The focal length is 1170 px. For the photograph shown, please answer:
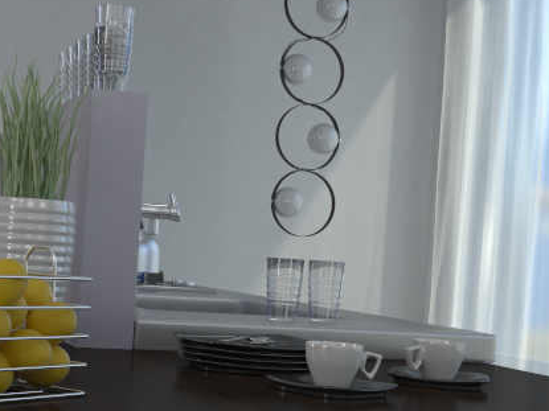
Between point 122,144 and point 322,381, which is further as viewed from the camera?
point 122,144

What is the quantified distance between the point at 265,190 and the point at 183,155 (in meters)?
0.52

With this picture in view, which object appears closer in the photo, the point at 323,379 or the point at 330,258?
the point at 323,379

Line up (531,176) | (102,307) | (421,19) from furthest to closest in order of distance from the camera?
(421,19) > (531,176) > (102,307)

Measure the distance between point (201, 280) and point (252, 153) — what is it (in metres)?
0.77

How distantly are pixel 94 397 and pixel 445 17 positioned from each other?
19.3ft

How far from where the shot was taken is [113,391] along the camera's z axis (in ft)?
4.68

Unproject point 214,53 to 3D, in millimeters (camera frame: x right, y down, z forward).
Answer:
(-336, -847, 6593)

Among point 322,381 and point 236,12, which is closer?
point 322,381

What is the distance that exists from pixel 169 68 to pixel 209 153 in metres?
0.52

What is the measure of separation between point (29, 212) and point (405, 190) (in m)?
5.32

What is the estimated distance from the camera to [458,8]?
678 centimetres

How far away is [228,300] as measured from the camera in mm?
3153

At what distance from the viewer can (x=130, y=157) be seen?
2026 mm

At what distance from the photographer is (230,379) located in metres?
1.66

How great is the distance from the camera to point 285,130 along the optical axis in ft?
22.1

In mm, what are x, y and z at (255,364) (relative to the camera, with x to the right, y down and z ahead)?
(-28, 236, 1742)

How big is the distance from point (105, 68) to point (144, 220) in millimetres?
4387

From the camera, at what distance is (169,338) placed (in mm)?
2048

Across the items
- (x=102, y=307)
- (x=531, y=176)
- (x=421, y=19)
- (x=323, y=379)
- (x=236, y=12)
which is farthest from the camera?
(x=421, y=19)

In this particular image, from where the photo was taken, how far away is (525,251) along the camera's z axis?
19.8 ft

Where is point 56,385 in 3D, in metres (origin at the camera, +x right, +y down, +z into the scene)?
(-0.27, 0.23, 1.45)

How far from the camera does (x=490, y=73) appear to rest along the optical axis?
6.43 m
